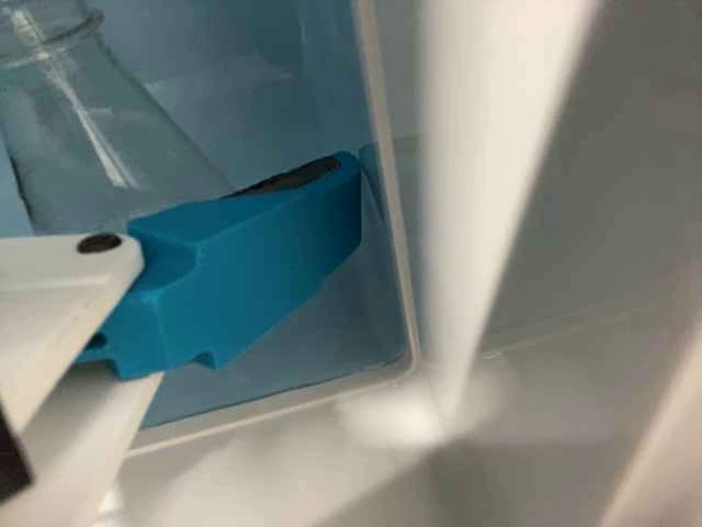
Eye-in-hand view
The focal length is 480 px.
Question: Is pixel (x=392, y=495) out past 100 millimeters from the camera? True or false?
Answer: True

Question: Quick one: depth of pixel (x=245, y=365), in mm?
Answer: The depth is 179 millimeters.

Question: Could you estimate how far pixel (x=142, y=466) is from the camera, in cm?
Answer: Depth: 16.1 centimeters.

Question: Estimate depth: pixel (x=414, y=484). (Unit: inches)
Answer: Roughly 5.5 inches from the viewpoint.

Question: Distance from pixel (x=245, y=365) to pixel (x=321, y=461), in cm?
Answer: I'd say 4.9 centimeters.

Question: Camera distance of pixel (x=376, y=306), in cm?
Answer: Roughly 18.1 centimeters.

